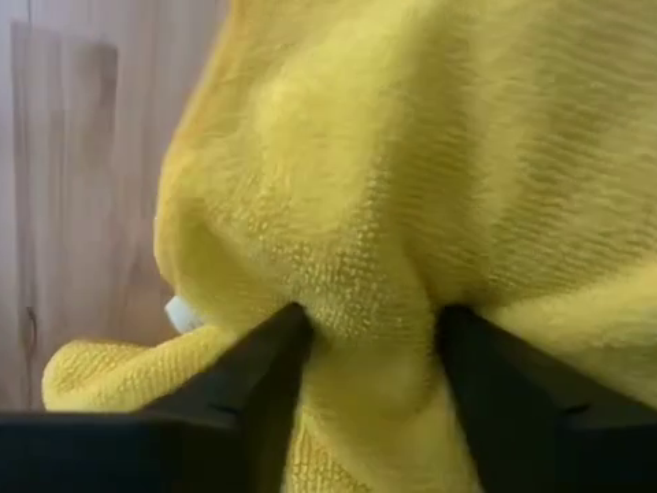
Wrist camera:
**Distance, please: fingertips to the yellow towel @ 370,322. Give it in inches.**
0.5 inches

